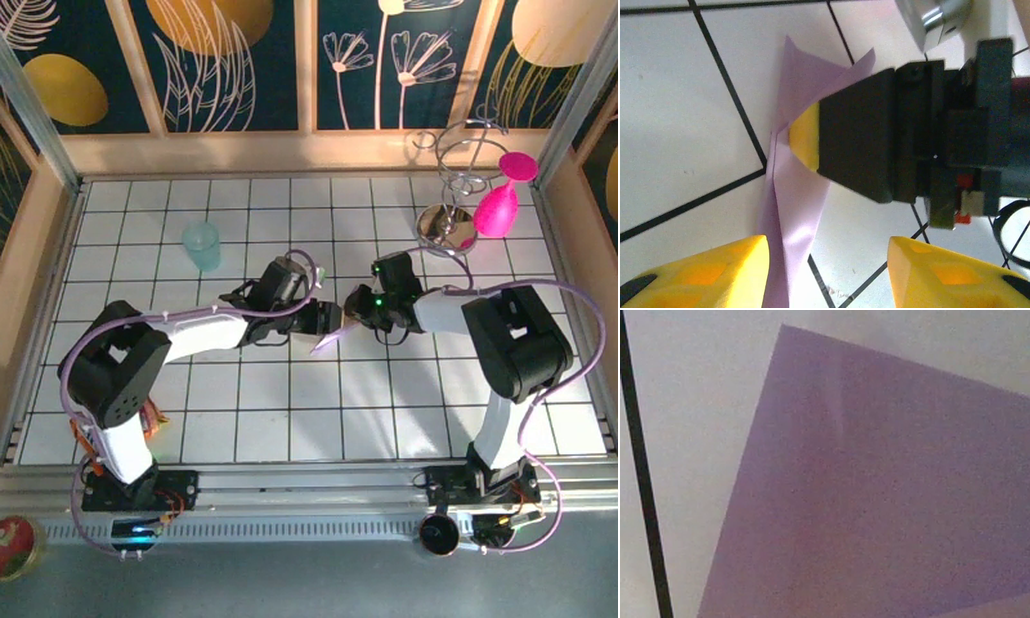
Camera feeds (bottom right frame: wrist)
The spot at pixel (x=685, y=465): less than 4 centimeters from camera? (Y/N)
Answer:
N.
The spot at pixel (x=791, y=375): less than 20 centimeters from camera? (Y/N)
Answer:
Y.
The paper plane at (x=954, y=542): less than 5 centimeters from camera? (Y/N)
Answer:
N.
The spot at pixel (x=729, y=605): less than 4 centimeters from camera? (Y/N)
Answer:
N.
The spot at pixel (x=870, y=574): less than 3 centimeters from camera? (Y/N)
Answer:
N.
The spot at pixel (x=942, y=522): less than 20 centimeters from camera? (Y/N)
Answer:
Y.
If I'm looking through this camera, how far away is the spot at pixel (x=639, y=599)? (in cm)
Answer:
I'd say 10.6 centimeters.
